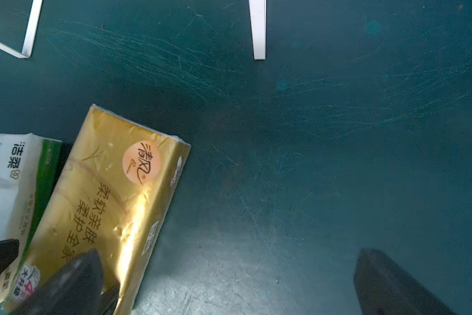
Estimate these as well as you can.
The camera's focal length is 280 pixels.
The gold tissue box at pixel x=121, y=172 has a depth from the camera of twenty-three centimetres.
Lining my fingers up with the gold tissue box takes a sideways move of nine centimetres to the left.
